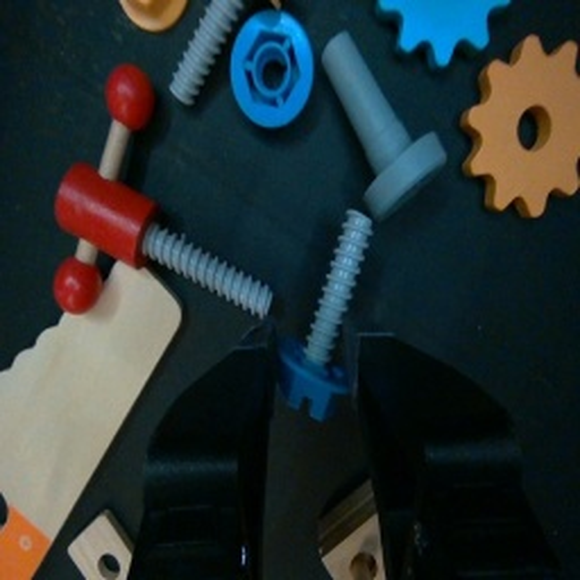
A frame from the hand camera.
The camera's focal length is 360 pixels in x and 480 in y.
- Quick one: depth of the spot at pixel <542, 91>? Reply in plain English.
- The spot at pixel <542, 91> appears at a camera distance of 14.1 cm.
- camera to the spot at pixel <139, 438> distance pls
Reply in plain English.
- The depth of the spot at pixel <139, 438> is 18.3 cm.
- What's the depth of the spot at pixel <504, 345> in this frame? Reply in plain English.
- The spot at pixel <504, 345> lies at roughly 16.2 cm from the camera.
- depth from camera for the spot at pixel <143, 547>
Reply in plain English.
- The spot at pixel <143, 547> sits 6.5 cm from the camera.
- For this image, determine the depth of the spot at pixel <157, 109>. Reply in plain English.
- From the lens, the spot at pixel <157, 109> is about 16.0 cm away.
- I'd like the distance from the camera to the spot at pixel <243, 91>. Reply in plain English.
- The depth at the spot at pixel <243, 91> is 14.4 cm.
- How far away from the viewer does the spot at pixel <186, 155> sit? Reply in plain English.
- The camera's distance to the spot at pixel <186, 155> comes out to 16.2 cm.
